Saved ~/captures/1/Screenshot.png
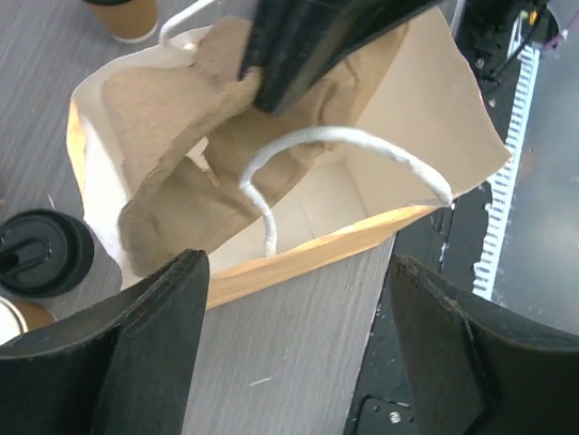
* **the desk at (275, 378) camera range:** 44.9 centimeters
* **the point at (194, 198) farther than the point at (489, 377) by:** 7.7 centimeters
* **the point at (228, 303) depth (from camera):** 45.8 centimeters
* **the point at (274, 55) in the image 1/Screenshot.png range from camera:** 10.6 centimeters
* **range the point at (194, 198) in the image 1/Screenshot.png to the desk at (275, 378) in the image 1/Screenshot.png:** 35.0 centimeters
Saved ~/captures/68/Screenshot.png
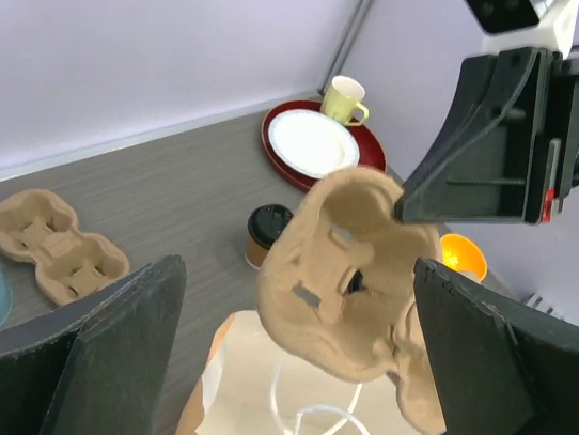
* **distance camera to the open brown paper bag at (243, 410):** 59.7 centimeters
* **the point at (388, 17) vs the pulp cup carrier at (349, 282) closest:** The pulp cup carrier at (349, 282)
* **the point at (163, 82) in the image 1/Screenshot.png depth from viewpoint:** 13.5 centimeters
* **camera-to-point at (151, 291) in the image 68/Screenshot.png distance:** 11.7 centimeters
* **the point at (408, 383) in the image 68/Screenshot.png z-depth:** 24.0 centimeters
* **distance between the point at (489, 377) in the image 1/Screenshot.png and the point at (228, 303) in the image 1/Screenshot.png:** 40.5 centimeters
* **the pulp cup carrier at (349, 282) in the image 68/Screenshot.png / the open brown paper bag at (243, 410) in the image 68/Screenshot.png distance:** 42.5 centimeters
